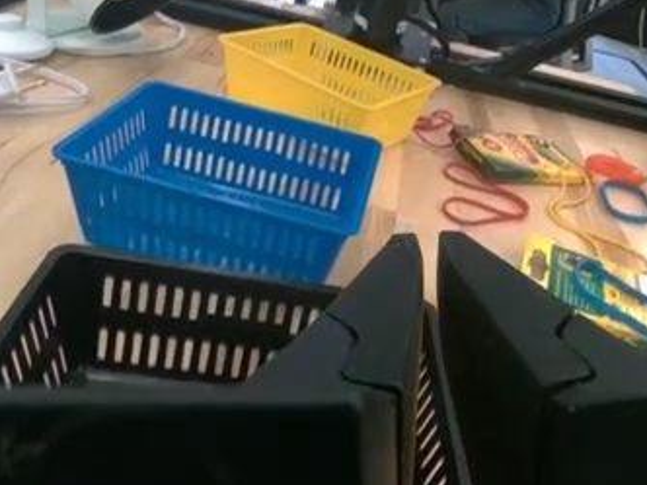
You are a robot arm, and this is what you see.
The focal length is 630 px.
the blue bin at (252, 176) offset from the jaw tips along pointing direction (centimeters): 27.8
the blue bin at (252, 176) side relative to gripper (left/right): left
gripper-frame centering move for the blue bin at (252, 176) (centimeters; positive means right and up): [-9.0, -9.8]
